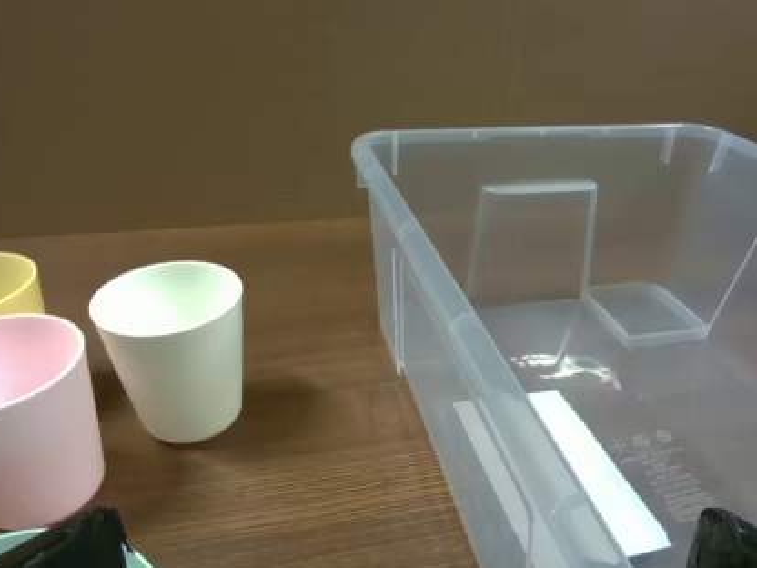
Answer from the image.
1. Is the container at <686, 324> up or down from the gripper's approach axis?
down
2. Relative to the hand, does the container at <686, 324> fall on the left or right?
right
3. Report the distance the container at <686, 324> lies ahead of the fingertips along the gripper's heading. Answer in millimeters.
338 millimeters
